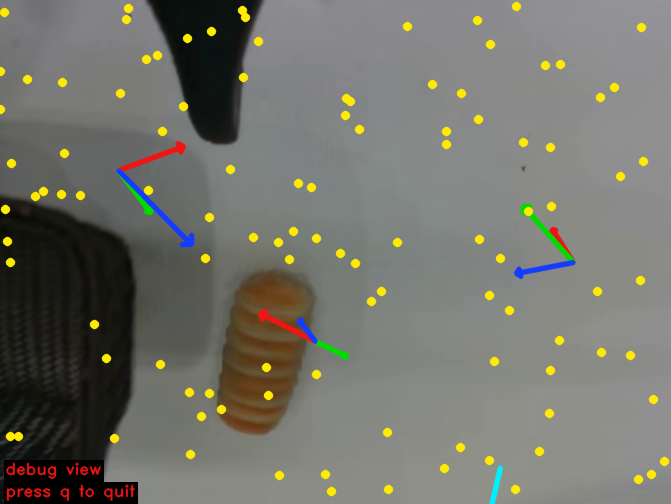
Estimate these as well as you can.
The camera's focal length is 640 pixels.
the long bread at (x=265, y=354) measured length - 6 inches.
